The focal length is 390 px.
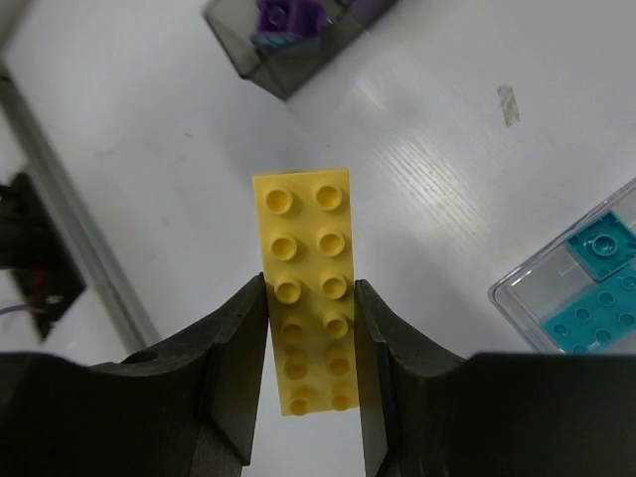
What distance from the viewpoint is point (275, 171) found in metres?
0.358

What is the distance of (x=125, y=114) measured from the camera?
441 mm

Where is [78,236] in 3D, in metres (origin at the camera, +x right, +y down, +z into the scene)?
(-0.301, 0.000, 0.467)

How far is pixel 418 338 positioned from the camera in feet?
0.288

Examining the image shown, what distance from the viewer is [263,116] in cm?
36.6

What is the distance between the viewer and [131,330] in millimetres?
428

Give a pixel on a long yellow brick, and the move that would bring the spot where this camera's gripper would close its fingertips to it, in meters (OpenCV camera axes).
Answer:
[303,249], offset (-0.002, -0.014, -0.010)

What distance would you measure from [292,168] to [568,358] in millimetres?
329

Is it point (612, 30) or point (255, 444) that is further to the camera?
point (255, 444)

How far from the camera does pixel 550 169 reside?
0.269 m

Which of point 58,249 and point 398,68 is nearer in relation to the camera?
point 398,68

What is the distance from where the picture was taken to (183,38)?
0.410m

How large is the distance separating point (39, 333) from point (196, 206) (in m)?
0.297

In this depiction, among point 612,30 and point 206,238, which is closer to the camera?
point 612,30

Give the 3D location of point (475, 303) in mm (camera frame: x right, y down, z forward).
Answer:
(109, 50, 286)

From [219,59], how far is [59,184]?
0.274 m

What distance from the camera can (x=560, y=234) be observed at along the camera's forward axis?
265mm

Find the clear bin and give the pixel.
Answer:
(537,288)

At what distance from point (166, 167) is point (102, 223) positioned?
0.375 ft
